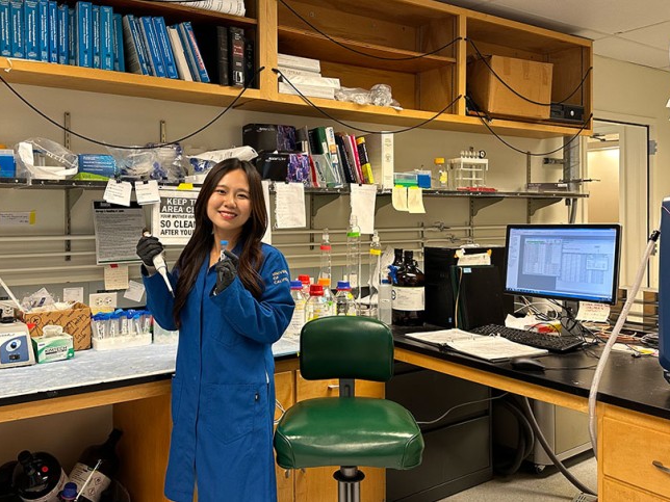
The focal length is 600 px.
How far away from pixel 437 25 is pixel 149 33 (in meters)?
1.64

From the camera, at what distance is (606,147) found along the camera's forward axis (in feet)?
16.0

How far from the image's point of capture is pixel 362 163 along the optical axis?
286 centimetres

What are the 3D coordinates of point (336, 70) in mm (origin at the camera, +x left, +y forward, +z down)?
(-7, 3087, -927)

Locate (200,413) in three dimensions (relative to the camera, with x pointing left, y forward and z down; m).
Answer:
(0.40, 1.76, 0.48)

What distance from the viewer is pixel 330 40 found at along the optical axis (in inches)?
107

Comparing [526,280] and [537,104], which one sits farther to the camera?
[537,104]

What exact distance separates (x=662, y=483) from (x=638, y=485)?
2.5 inches

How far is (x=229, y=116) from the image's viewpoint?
107 inches

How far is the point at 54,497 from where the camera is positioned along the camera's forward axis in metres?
2.11

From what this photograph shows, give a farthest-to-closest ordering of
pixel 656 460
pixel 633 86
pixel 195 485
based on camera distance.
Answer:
pixel 633 86
pixel 195 485
pixel 656 460

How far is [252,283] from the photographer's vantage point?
5.72 feet

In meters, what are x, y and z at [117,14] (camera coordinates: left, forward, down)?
(0.84, 2.29, -0.92)

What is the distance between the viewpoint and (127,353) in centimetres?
213

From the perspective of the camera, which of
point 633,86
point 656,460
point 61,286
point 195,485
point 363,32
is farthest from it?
point 633,86

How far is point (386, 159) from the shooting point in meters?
2.90

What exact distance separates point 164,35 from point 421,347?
1516 mm

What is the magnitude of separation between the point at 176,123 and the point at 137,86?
1.17ft

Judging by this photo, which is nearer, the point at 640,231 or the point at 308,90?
the point at 308,90

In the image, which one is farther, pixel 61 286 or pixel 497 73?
pixel 497 73

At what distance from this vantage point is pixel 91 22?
2.13 metres

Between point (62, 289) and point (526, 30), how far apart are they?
2.75 metres

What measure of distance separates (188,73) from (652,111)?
3754 mm
